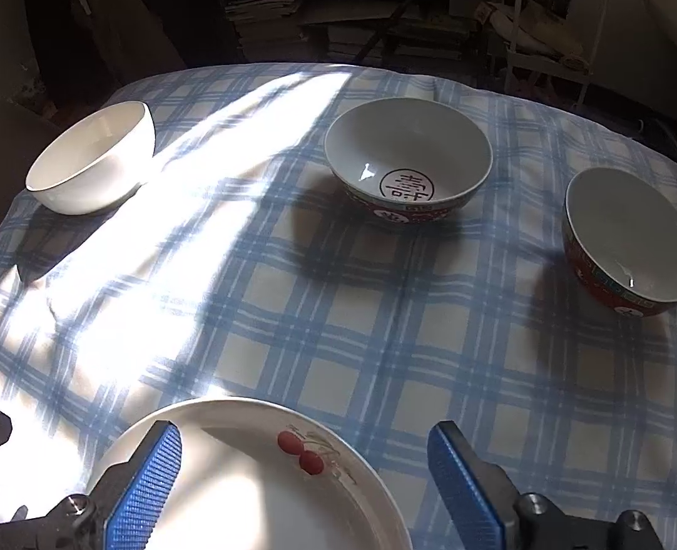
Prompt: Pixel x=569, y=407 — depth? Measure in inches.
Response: 7.6 in

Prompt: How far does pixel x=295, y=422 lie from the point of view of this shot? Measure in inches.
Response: 7.1 in

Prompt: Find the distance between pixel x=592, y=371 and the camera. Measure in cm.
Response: 20.1 cm

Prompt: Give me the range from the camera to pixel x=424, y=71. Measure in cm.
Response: 93.5 cm

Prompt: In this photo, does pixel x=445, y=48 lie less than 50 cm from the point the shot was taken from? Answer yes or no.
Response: no

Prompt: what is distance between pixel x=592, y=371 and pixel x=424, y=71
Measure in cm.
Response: 96.1 cm

